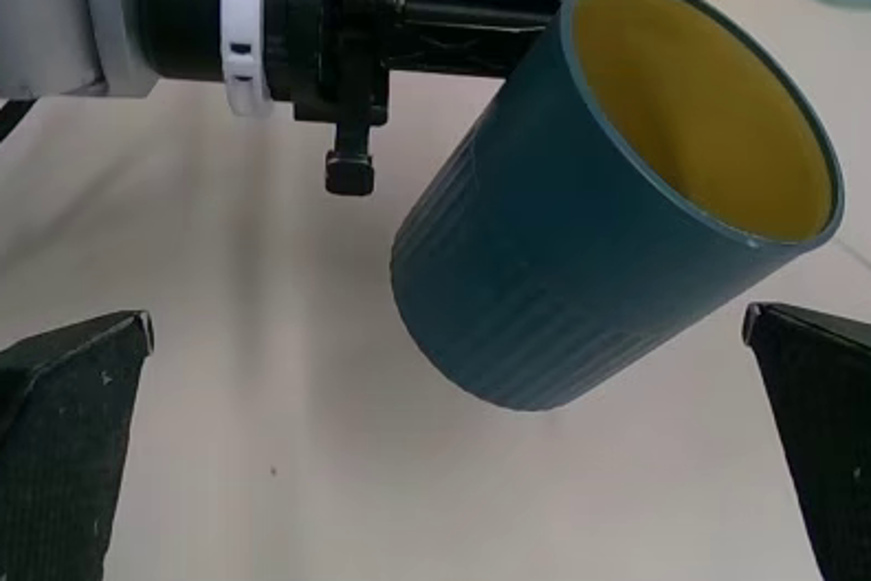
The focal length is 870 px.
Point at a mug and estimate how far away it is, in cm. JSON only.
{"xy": [605, 205], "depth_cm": 17.1}
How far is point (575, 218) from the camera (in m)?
0.18
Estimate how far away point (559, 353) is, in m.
0.21
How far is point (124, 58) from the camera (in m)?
0.23
